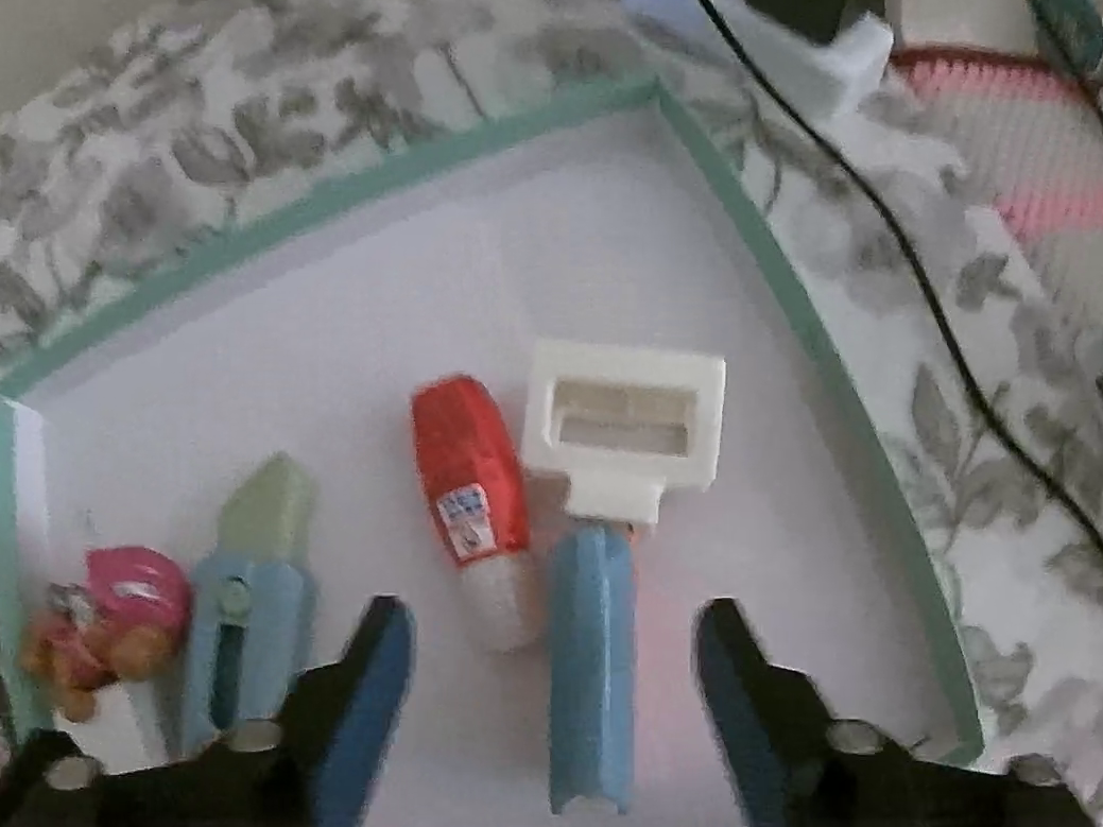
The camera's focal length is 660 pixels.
With respect to the picture, does the tray at pixel (590, 216) head down or up to reach the red bottle at pixel (467, 454)? Return JSON.
Answer: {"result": "down"}
Based on the photo, is the red bottle at pixel (467, 454) narrow enough to grip with fingers that open to 2 inches? Return JSON.
Answer: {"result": true}
